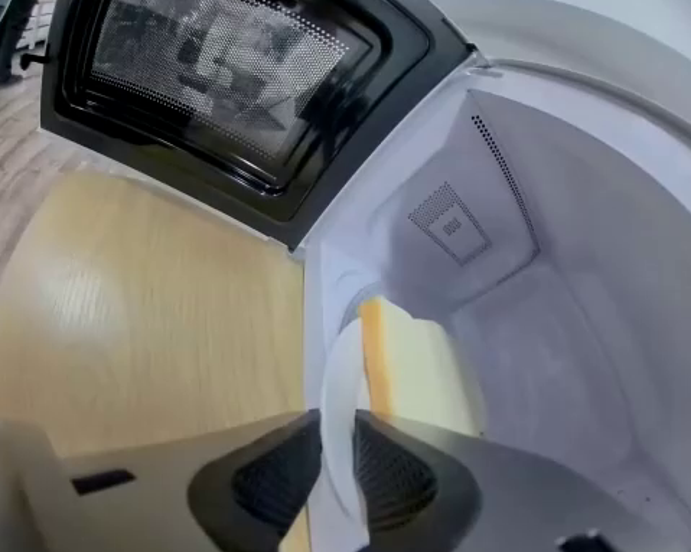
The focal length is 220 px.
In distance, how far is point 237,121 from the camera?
6.22 inches

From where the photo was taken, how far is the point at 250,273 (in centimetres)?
19.6

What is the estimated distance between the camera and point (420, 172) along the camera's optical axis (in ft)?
0.598

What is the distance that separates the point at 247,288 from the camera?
185 millimetres

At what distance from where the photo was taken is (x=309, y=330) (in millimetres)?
170

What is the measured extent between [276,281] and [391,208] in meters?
0.138

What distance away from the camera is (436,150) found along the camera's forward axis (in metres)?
0.160

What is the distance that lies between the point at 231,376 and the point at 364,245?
0.174 metres

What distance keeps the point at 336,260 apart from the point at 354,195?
63mm

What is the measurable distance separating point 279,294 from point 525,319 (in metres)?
0.338

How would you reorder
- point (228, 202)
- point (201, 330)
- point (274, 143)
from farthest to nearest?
point (228, 202) → point (274, 143) → point (201, 330)

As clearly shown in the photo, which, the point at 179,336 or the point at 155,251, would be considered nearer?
the point at 179,336

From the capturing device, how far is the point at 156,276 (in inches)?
5.44

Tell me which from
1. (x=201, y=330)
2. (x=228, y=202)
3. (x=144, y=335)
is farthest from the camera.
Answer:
(x=228, y=202)

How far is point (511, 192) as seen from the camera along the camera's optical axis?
0.190 m

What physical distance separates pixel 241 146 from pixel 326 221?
104mm

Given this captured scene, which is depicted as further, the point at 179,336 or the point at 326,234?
the point at 326,234

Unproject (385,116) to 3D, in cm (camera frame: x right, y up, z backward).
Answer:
(3.1, 12.4, -15.0)

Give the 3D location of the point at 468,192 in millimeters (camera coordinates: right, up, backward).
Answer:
(130, 92, -212)

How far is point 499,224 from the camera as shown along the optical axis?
0.784 ft

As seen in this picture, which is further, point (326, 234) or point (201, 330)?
point (326, 234)

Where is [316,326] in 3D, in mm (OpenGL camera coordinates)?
(-22, -39, -163)

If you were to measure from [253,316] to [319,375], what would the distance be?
7.8 centimetres
